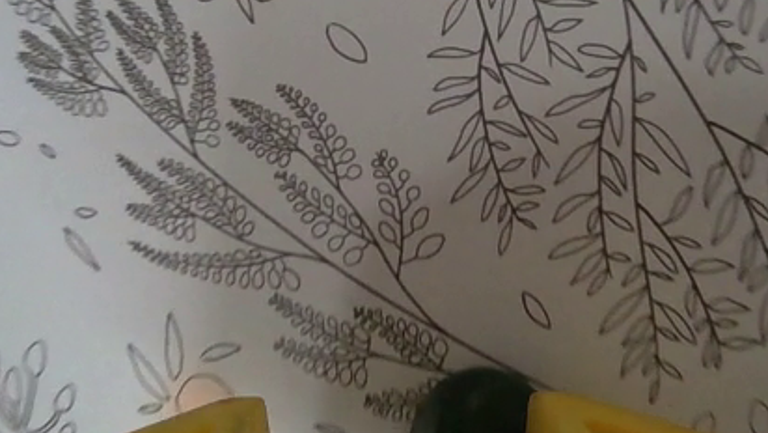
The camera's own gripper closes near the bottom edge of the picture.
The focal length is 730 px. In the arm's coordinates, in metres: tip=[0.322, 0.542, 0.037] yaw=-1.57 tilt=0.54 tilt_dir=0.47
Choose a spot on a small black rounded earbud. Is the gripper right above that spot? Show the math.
Small black rounded earbud: pixel (468, 422)
Going straight down, the gripper lands at: (414, 407)
Error right in the picture ≈ 0.008 m
Error up in the picture ≈ -0.001 m
Picture right, in the arm's axes = (cos(yaw), sin(yaw)) = (cos(-1.57), sin(-1.57)) = (0.001, -1.000)
Picture up, in the arm's axes = (-sin(yaw), cos(yaw)) = (1.000, 0.001)
Move = error right × picture right + error up × picture up = 0.008 × (0.001, -1.000) + (-0.001) × (1.000, 0.001) = (-0.001, -0.008) m
Goal = tip + move = (0.322, 0.542) + (-0.001, -0.008) = (0.321, 0.534) m
Distance to move = √((-0.001)² + (-0.008)²) = 0.008 m
Lined up (within 0.02 m)? 0.008 < 0.02, so yes
